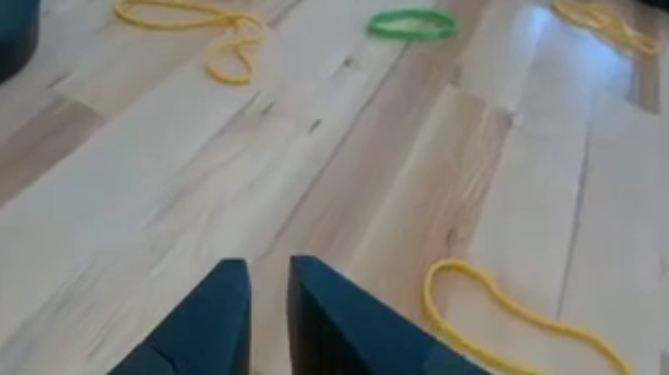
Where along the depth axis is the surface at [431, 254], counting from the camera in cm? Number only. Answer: 32.9
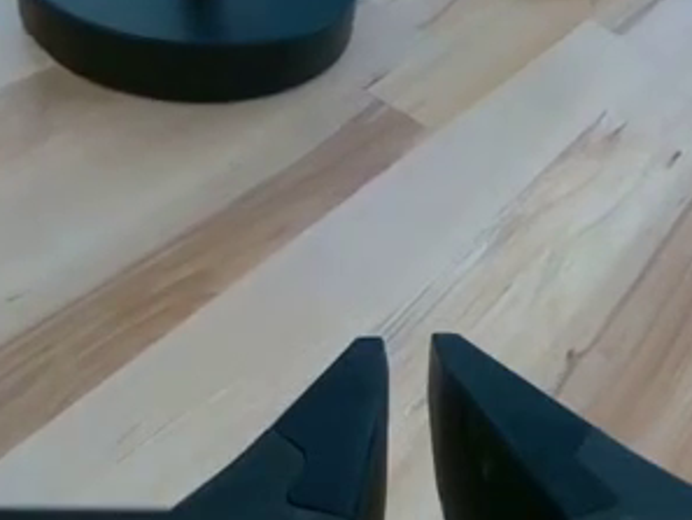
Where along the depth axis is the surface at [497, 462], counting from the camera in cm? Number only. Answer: 7.4
